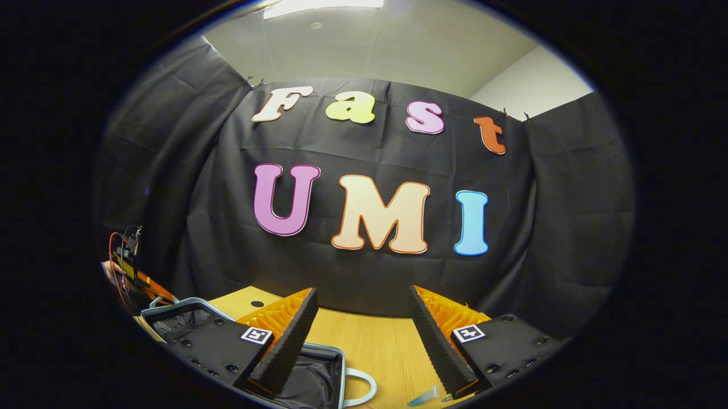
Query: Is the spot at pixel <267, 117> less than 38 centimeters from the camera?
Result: Nope.
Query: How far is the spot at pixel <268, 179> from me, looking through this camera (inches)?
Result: Approximately 26.4 inches.
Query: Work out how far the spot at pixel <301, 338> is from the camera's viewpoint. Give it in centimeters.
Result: Approximately 9.1 centimeters.
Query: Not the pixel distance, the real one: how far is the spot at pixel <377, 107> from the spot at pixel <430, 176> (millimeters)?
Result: Approximately 488 millimeters.
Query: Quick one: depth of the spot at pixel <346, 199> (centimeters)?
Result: Approximately 69.9 centimeters.
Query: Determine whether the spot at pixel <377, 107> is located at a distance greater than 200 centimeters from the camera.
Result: Nope.
